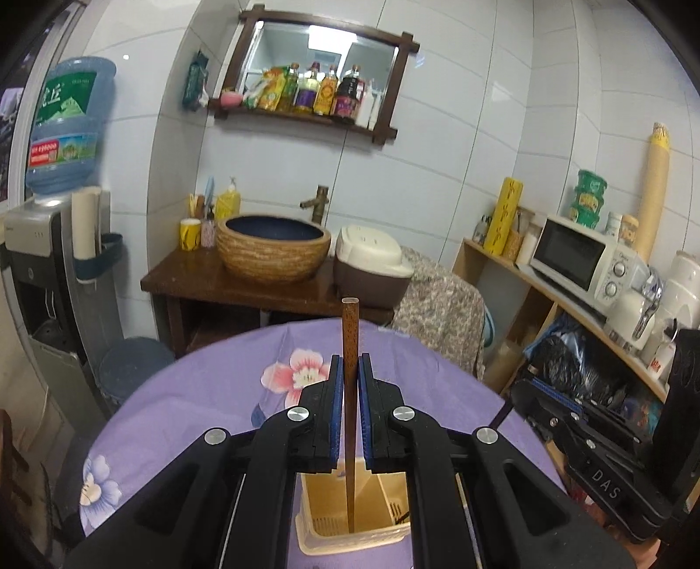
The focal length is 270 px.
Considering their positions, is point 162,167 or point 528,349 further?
point 528,349

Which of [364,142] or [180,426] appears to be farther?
[364,142]

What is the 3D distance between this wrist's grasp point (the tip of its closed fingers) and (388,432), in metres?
0.059

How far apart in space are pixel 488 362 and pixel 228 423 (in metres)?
1.217

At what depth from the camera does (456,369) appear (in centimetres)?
58.6

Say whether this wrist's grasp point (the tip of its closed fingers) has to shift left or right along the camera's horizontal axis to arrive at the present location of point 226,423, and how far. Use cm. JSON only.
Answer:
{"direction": "left", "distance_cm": 18.6}

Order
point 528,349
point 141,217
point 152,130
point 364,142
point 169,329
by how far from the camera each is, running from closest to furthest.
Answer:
point 152,130 → point 141,217 → point 528,349 → point 169,329 → point 364,142

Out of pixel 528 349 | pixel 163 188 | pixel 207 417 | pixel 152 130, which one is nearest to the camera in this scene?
pixel 207 417

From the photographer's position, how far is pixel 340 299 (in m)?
0.797

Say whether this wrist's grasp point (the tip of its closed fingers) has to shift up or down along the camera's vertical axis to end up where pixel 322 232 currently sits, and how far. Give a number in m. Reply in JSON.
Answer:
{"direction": "up", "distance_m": 0.250}

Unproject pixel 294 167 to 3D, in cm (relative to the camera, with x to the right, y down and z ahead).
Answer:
(-22.8, -51.3, 99.1)

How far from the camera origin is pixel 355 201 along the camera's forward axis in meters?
1.106

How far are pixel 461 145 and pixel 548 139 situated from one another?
0.469 metres

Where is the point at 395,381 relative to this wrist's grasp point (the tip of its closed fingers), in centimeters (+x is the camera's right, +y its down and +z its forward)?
(9.0, 14.0, 38.1)

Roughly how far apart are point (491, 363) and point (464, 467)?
50.23 inches

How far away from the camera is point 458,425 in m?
0.432

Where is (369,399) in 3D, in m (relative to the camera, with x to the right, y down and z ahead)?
(0.006, 0.036, 0.086)

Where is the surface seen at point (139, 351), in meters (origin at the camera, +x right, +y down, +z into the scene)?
(-0.709, 0.194, 0.680)

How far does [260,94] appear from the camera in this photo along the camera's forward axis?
0.752 metres

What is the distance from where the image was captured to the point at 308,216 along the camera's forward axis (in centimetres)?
108.8

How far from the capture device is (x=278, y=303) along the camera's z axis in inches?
28.73

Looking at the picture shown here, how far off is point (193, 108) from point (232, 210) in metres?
0.449

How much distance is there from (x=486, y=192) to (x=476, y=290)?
62.1 centimetres

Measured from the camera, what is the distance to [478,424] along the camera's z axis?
43.7cm

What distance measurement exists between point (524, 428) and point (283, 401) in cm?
49.6

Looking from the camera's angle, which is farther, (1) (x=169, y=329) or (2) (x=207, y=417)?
(1) (x=169, y=329)

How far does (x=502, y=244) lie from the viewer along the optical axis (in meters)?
1.073
